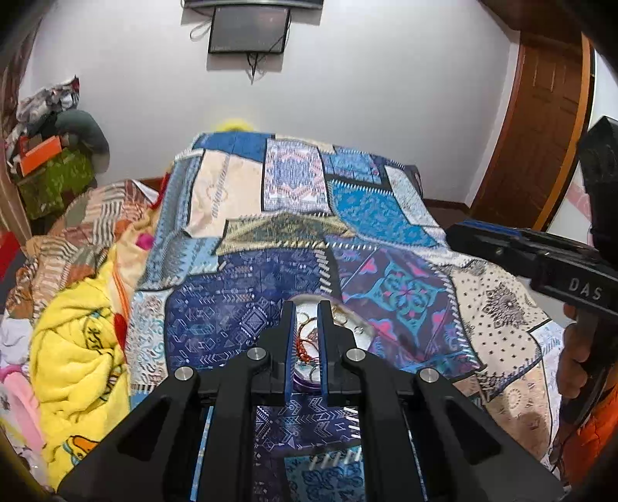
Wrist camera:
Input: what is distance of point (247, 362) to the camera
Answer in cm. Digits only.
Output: 7.3
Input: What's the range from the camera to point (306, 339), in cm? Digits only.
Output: 22.3
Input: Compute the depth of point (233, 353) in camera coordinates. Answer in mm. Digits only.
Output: 207
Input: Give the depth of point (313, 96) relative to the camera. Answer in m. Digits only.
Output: 1.166
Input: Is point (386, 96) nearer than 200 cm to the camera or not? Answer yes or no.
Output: yes
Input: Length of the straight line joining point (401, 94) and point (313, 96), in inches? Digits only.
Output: 23.2
